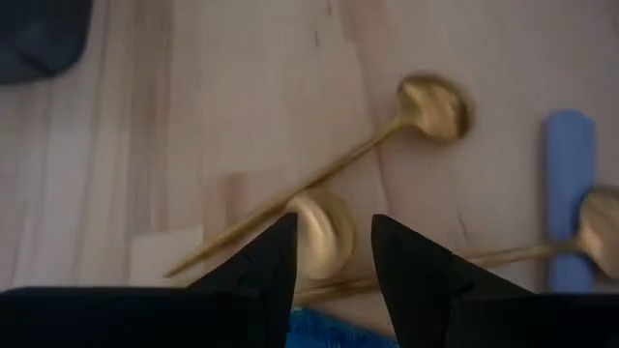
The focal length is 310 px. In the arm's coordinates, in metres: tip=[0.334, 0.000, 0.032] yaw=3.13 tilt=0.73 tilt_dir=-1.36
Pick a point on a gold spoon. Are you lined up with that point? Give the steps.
Gold spoon: at (435, 111)
Spot straight below the gripper: (347, 242)
Gap right in the image ≈ 0.044 m
Gap up in the image ≈ 0.062 m
Image right, in the arm's axes = (cos(yaw), sin(yaw)) = (cos(3.13), sin(3.13)) = (-1.000, 0.012)
Image up, in the arm's axes = (-sin(yaw), cos(yaw)) = (-0.012, -1.000)
Move = gap right × image right + gap up × image up = 0.044 × (-1.000, 0.012) + 0.062 × (-0.012, -1.000) = (-0.045, -0.061) m
Target = tip + move = (0.334, 0.000) + (-0.045, -0.061) = (0.289, -0.061) m
Distance to move = √((-0.045)² + (-0.061)²) = 0.076 m
Lined up (within 0.02 m)? 0.076 ≥ 0.02, so no
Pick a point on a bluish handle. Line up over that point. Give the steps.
Bluish handle: at (568, 127)
Spot straight below the gripper: (347, 242)
Gap right in the image ≈ 0.101 m
Gap up in the image ≈ 0.049 m
Image right, in the arm's axes = (cos(yaw), sin(yaw)) = (cos(3.13), sin(3.13)) = (-1.000, 0.012)
Image up, in the arm's axes = (-sin(yaw), cos(yaw)) = (-0.012, -1.000)
Move = gap right × image right + gap up × image up = 0.101 × (-1.000, 0.012) + 0.049 × (-0.012, -1.000) = (-0.102, -0.048) m
Target = tip + move = (0.334, 0.000) + (-0.102, -0.048) = (0.232, -0.048) m
Distance to move = √((-0.102)² + (-0.048)²) = 0.113 m
Lined up before the move (within 0.02 m)? 0.113 ≥ 0.02, so no
